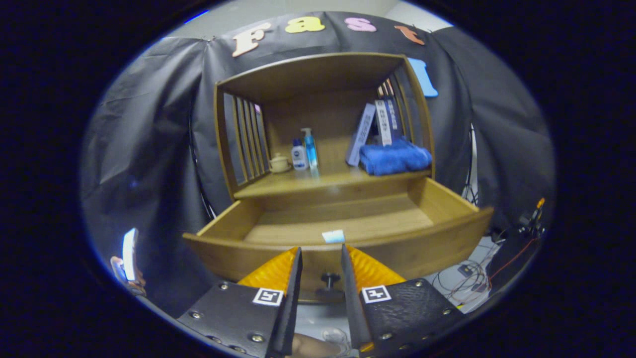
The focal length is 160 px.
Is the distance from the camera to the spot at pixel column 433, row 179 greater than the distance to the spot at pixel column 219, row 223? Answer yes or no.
Yes

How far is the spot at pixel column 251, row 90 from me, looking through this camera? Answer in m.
~0.451 meters

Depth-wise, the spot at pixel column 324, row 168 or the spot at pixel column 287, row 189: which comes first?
The spot at pixel column 287, row 189

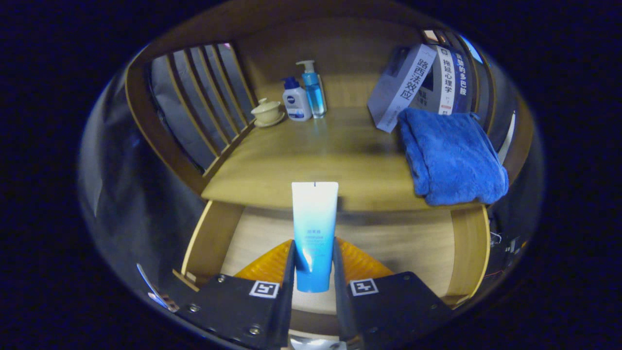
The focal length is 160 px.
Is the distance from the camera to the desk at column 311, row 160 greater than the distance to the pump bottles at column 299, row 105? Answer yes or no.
No

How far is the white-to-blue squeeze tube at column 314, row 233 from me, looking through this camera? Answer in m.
~0.122 meters

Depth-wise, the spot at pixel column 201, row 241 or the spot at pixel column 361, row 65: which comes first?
The spot at pixel column 201, row 241

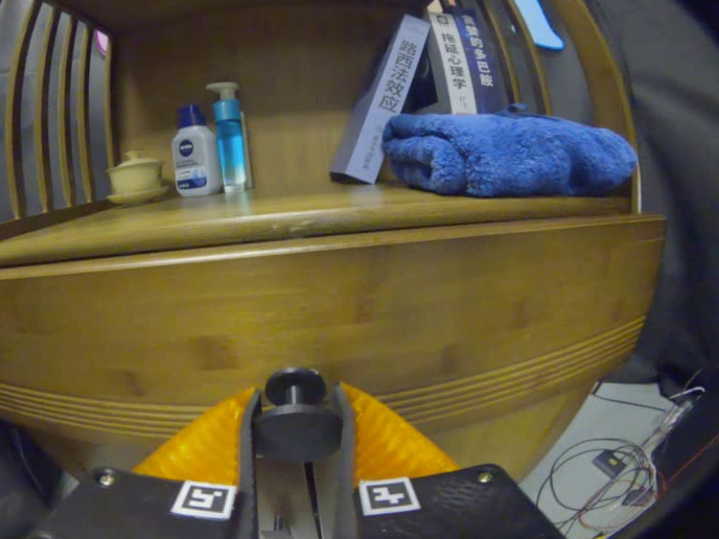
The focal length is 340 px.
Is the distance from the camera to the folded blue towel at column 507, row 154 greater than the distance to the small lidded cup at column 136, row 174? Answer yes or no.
No

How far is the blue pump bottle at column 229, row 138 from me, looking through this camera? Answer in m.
~0.402 meters

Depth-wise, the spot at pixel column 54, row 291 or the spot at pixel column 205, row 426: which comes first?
The spot at pixel column 205, row 426

